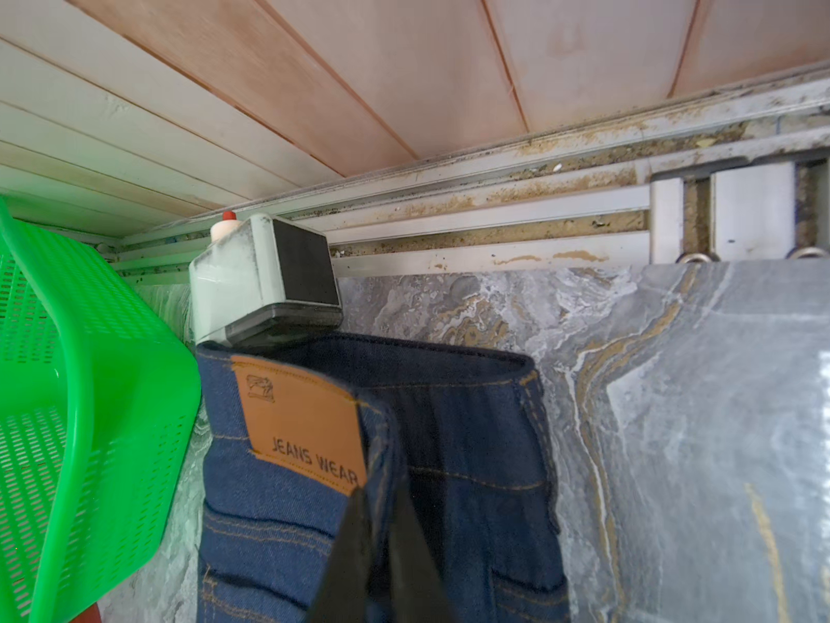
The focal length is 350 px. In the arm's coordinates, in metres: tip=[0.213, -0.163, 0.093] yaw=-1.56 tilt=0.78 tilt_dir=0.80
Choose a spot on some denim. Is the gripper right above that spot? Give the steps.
Denim: pixel (440, 433)
Spot straight below the gripper: (460, 448)
Offset right in the picture ~ -0.010 m
Offset up in the picture ~ 0.003 m
Picture right, in the arm's axes = (cos(yaw), sin(yaw)) = (cos(-1.56), sin(-1.56)) = (0.011, -1.000)
Picture up, in the arm's axes = (-sin(yaw), cos(yaw)) = (1.000, 0.011)
Move = offset right * picture right + offset up * picture up = -0.010 * (0.011, -1.000) + 0.003 * (1.000, 0.011) = (0.003, 0.010) m
Goal = tip + move = (0.213, -0.163) + (0.003, 0.010) = (0.216, -0.153) m
Distance to move = sqrt(0.003**2 + 0.010**2) = 0.010 m
Lined up (within 0.02 m)? 0.010 < 0.02, so yes
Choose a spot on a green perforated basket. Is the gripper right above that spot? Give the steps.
Green perforated basket: pixel (77, 396)
Spot straight below the gripper: (460, 448)
Offset right in the picture ~ -0.195 m
Offset up in the picture ~ 0.009 m
Picture right, in the arm's axes = (cos(yaw), sin(yaw)) = (cos(-1.56), sin(-1.56)) = (0.011, -1.000)
Picture up, in the arm's axes = (-sin(yaw), cos(yaw)) = (1.000, 0.011)
Move = offset right * picture right + offset up * picture up = -0.195 * (0.011, -1.000) + 0.009 * (1.000, 0.011) = (0.007, 0.195) m
Goal = tip + move = (0.213, -0.163) + (0.007, 0.195) = (0.220, 0.032) m
Distance to move = sqrt(0.007**2 + 0.195**2) = 0.195 m
Lined up (within 0.02 m)? 0.195 >= 0.02, so no
